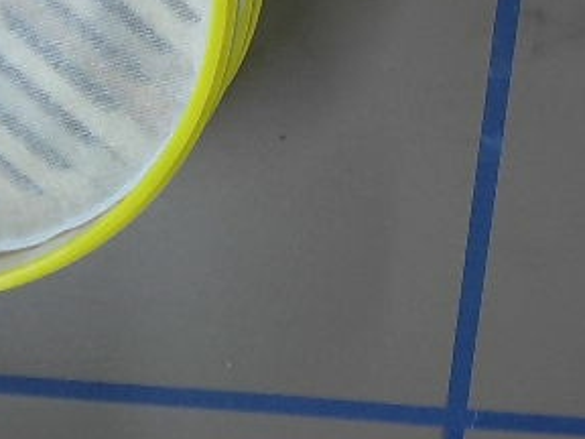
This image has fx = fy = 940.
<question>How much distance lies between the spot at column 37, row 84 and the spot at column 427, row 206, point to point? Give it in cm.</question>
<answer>18.3</answer>
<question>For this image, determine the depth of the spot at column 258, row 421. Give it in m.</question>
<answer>0.461</answer>
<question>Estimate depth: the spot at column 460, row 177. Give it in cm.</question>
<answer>41.9</answer>
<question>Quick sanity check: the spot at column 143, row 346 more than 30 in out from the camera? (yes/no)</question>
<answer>No</answer>
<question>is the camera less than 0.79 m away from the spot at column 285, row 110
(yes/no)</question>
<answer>Yes</answer>
